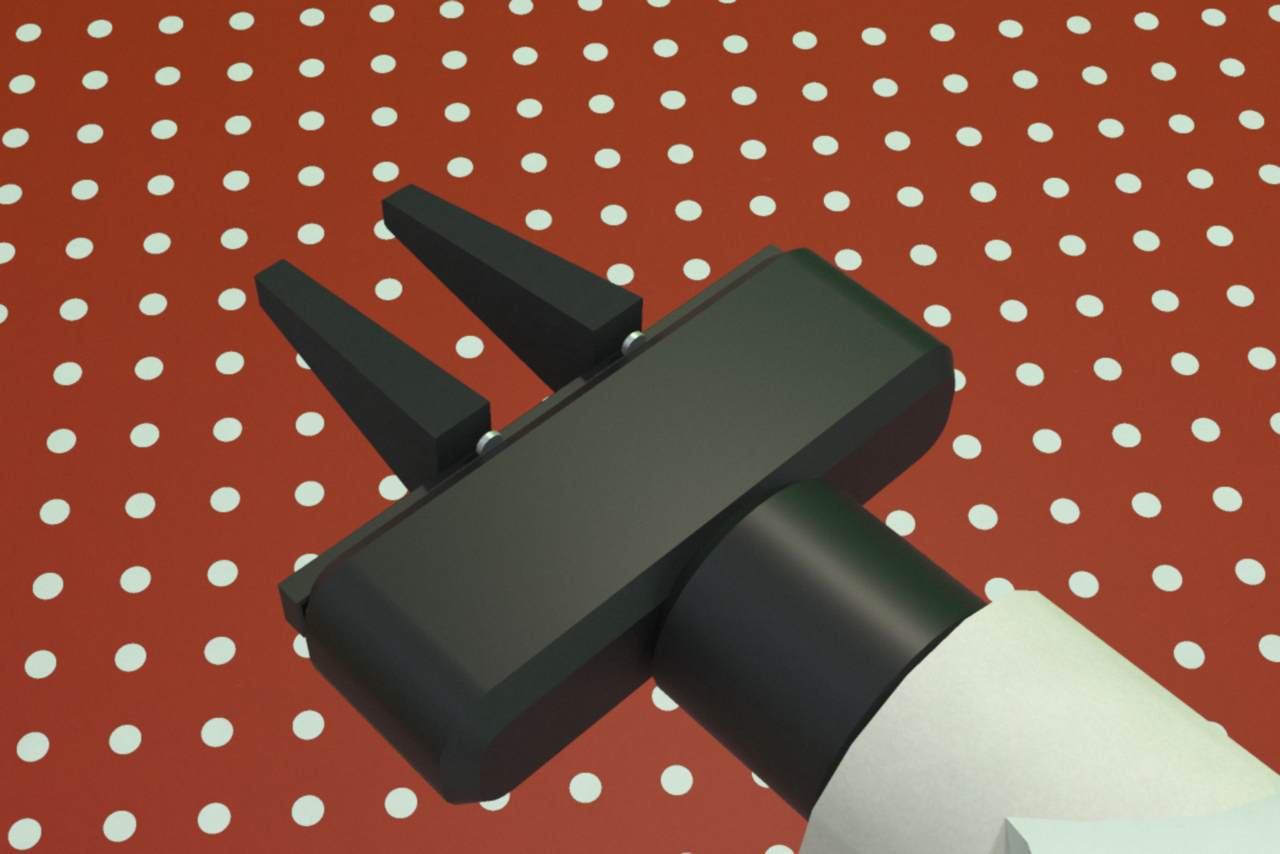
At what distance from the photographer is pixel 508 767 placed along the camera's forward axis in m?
0.286

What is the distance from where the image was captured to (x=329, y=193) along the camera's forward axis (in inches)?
53.84

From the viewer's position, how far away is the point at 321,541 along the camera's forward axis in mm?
1204

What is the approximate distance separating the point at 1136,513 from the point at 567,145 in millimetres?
506

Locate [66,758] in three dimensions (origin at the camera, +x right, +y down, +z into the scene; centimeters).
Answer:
(-35.2, 20.3, 111.8)

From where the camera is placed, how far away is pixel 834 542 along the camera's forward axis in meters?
0.285

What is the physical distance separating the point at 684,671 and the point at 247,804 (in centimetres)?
87.2

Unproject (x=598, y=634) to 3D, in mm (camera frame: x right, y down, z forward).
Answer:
(-6, 32, 285)

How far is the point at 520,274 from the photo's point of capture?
13.29 inches

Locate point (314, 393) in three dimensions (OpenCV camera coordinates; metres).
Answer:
(-0.226, -0.023, 1.269)

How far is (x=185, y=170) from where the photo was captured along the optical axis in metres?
1.377

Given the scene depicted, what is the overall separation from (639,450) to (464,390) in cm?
3.3

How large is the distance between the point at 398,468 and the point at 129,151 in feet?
3.713

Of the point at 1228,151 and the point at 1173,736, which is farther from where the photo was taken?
the point at 1228,151

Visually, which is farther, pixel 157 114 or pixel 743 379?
pixel 157 114

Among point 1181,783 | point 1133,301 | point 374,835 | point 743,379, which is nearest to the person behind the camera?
point 1181,783

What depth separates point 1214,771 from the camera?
0.256 meters

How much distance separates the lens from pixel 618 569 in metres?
0.290

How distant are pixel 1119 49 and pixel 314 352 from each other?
1.245m

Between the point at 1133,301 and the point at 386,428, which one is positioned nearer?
the point at 386,428

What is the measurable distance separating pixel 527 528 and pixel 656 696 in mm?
867

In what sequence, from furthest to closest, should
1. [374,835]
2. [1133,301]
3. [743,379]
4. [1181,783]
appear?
[1133,301] → [374,835] → [743,379] → [1181,783]

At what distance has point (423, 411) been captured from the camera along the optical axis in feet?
1.025
